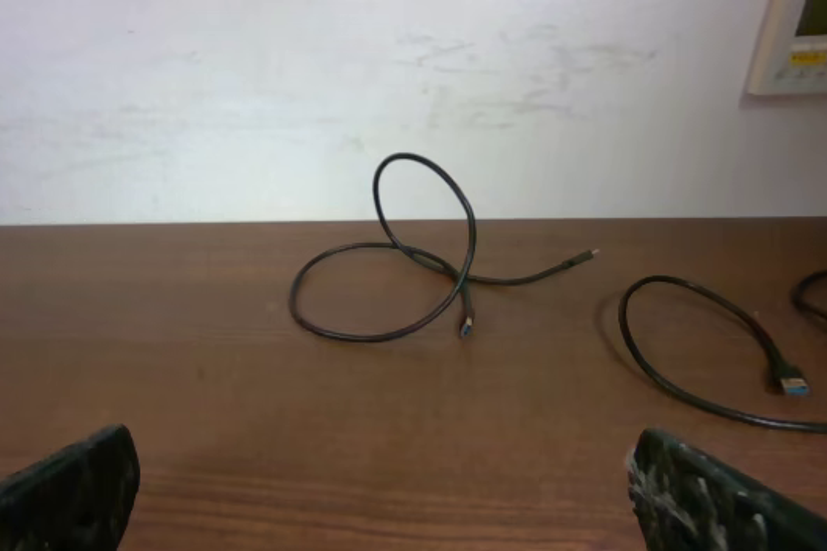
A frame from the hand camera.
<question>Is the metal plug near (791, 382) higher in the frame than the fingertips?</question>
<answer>Yes.</answer>
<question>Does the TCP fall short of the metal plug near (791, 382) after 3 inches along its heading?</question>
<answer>Yes</answer>
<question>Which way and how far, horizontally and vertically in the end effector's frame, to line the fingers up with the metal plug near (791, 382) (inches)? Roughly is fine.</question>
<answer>In the gripper's frame, pointing the fingers straight at the metal plug near (791, 382) calls for a shift of 11 inches to the right and 5 inches down.</answer>
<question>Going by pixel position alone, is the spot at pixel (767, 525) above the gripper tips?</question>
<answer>No.</answer>
